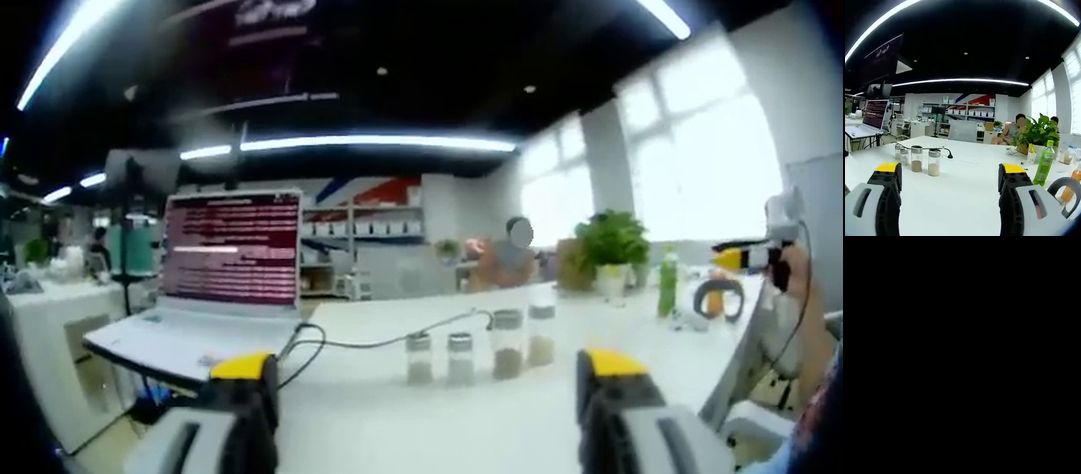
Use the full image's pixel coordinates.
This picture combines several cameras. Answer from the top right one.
Q: Estimate depth: the potted plant at <1037, 132>.
A: about 0.61m
Q: Depth check: which is nearer the camera, pixel <962, 108> or pixel <933, 125>?
A: pixel <933, 125>
Q: What's the distance from my viewpoint to pixel <993, 201>?
A: about 0.26m
Q: What's the z-distance of pixel <920, 157> from the camera?
A: about 0.43m
Q: Quick one: pixel <902, 64> nearer the lens than pixel <917, 98>?
A: yes
Q: Is it more than 2.1m from the camera to pixel <994, 117>?
A: yes
